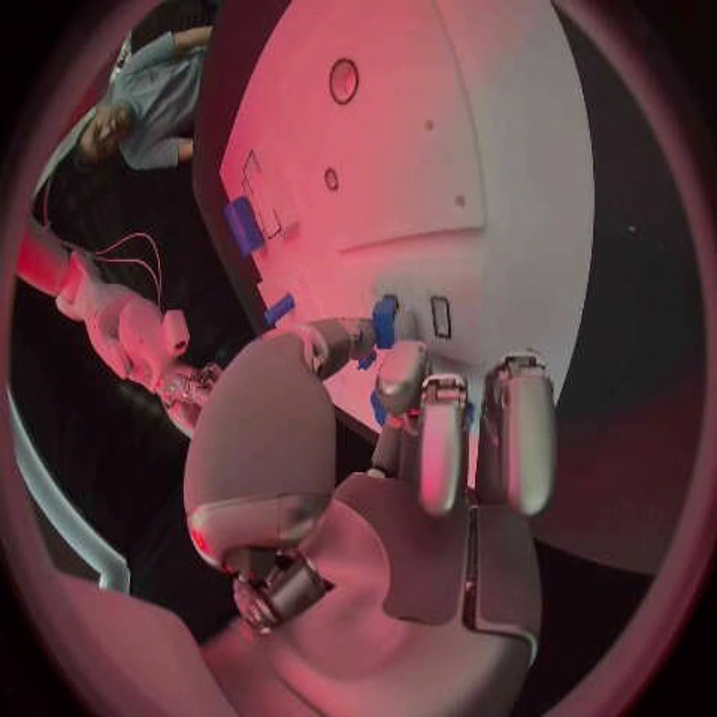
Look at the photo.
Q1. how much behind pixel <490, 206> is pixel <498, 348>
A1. It's 1.3 in deeper.

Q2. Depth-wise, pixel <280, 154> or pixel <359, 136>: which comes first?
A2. Pixel <359, 136> is nearer the lens.

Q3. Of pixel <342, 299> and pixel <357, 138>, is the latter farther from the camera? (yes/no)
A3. no

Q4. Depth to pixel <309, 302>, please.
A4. That's 8.6 in.

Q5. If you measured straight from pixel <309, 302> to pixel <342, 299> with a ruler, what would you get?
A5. About 2.3 in, straight-line.

